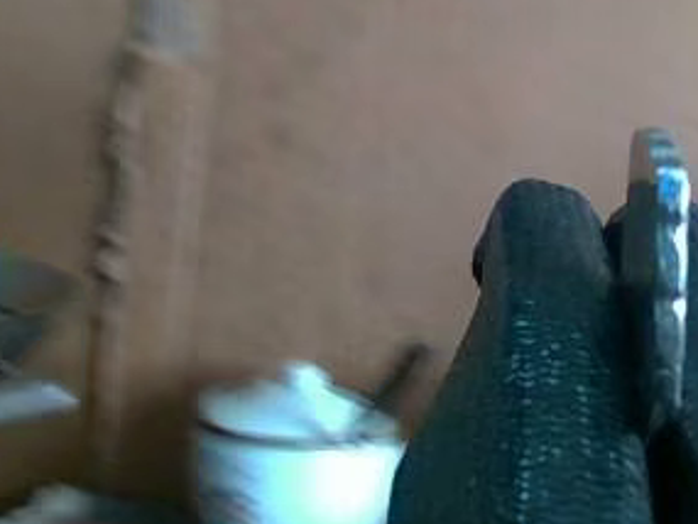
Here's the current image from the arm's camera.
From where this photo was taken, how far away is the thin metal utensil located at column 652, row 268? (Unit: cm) 6.7
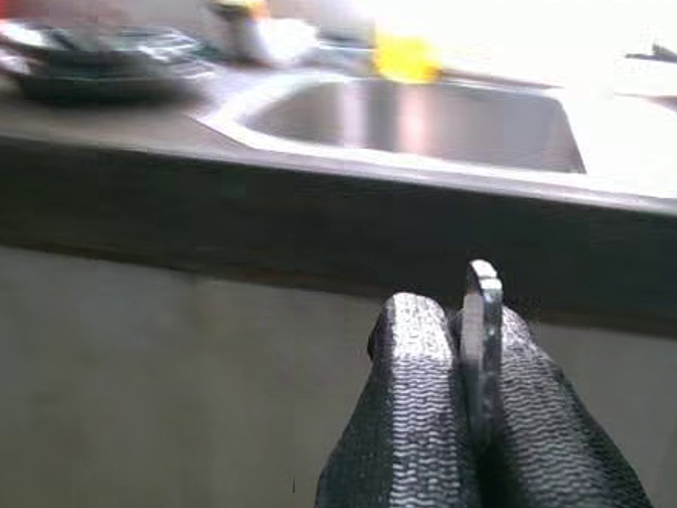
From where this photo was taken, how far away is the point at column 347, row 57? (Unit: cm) 84.3
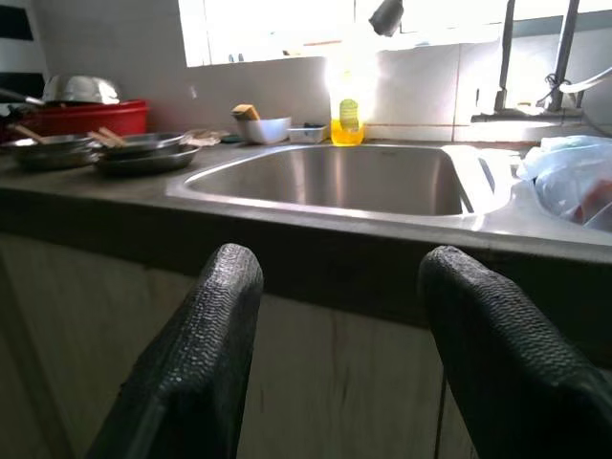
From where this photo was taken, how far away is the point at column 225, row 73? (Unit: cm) 98.3
